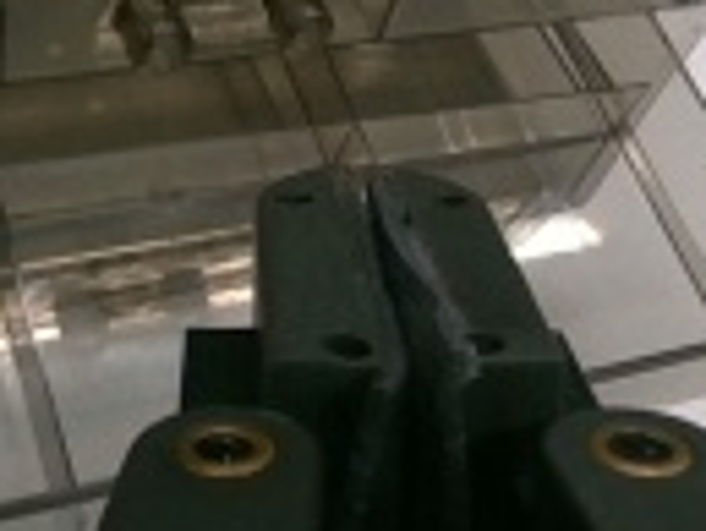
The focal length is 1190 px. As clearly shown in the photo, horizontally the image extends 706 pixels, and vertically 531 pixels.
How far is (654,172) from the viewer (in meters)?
0.268

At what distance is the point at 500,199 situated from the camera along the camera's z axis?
29.0 centimetres

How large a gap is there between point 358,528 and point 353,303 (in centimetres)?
1.7

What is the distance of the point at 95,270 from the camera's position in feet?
0.800

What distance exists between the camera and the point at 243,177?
0.791ft

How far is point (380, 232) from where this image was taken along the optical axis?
10.5cm

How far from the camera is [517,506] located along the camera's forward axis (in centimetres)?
8.4

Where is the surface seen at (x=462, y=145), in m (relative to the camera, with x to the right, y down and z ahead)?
(0.023, -0.026, 0.258)

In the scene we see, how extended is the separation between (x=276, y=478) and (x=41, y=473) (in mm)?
171

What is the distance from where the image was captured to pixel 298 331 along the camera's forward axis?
8.7 centimetres

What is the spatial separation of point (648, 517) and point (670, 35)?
20.8 cm

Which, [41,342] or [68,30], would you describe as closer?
[68,30]

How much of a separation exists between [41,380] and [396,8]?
0.332 ft

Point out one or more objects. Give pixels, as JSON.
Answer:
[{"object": "smoky clear drawer box", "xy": [51, 13]}]

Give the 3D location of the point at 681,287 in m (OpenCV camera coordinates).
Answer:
(0.082, 0.005, 0.304)

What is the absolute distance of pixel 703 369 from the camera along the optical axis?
224mm

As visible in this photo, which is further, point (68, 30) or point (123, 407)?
point (123, 407)
